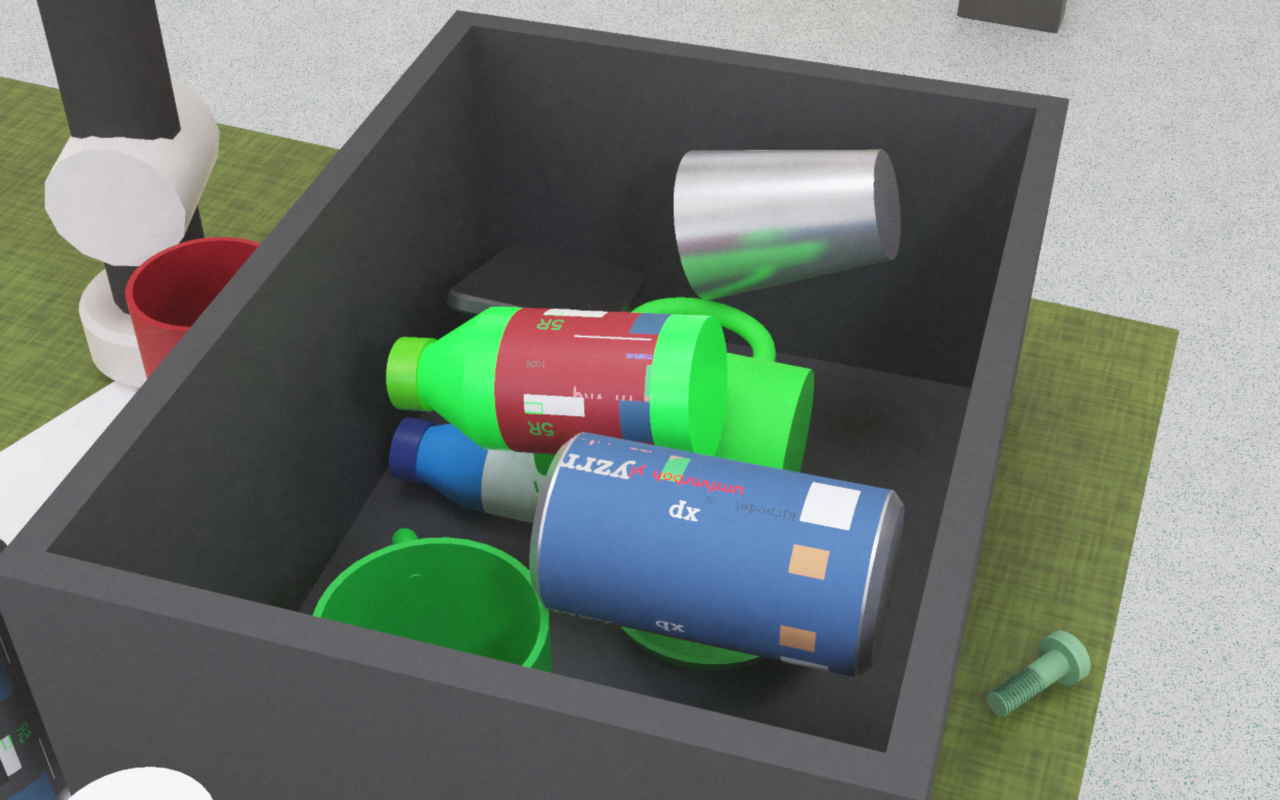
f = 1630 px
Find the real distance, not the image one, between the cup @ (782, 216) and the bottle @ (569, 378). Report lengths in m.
0.138 metres
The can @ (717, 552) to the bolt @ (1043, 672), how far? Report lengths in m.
0.208 metres
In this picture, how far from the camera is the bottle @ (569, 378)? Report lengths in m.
0.620 metres
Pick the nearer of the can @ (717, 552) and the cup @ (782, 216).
the can
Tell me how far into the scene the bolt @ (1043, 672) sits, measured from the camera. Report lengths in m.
0.683 metres
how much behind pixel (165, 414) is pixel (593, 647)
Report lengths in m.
0.130 metres
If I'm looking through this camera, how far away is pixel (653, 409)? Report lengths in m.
0.611 metres
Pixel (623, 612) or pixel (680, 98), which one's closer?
pixel (623, 612)
